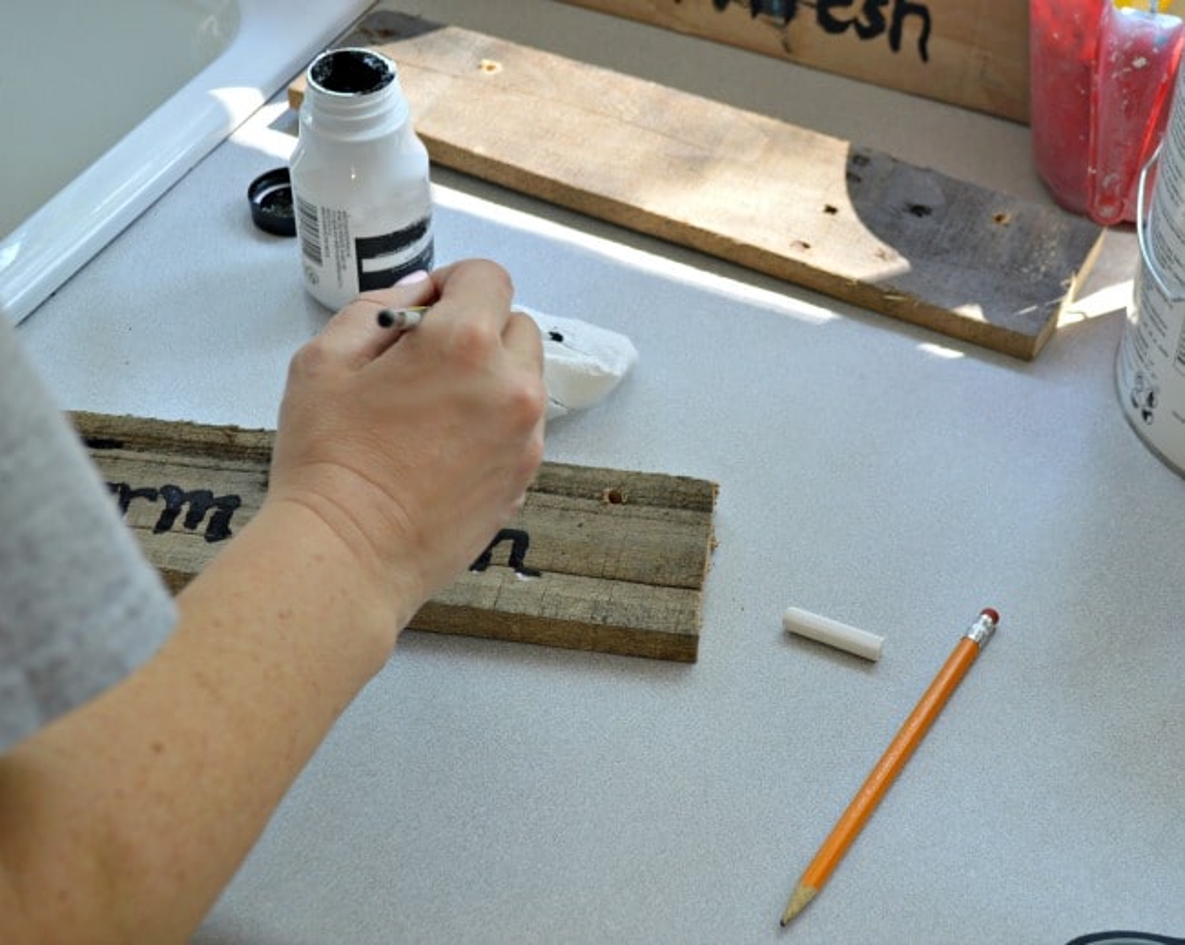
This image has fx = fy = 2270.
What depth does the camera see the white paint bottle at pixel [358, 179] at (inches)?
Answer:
About 39.8 inches from the camera.
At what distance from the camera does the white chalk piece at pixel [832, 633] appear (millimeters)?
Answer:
The camera is 933 millimeters from the white chalk piece at pixel [832, 633].
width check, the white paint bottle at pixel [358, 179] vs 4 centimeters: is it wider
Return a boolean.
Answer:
true
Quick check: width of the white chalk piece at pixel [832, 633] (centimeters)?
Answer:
My estimate is 1.0 centimeters.
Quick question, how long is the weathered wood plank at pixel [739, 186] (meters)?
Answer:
I make the weathered wood plank at pixel [739, 186] about 0.400 meters.
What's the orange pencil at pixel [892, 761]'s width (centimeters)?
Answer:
0.8 centimeters
